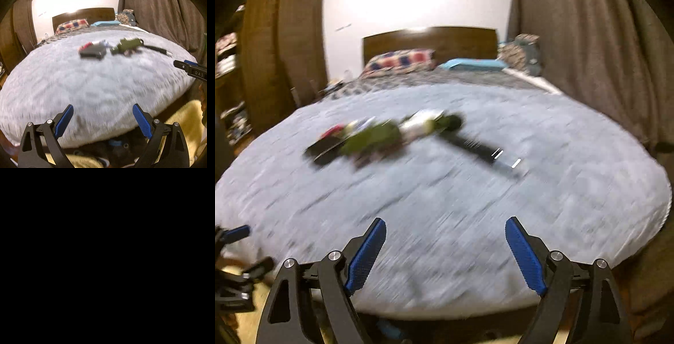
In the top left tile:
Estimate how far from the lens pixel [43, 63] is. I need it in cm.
25.7 centimeters
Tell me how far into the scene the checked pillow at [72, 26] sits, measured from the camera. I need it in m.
1.113 meters
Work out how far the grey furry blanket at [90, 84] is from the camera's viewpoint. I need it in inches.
6.4 inches
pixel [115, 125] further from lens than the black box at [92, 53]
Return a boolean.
false
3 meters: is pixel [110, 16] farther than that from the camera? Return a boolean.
false
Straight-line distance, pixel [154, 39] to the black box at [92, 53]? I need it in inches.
23.7 inches
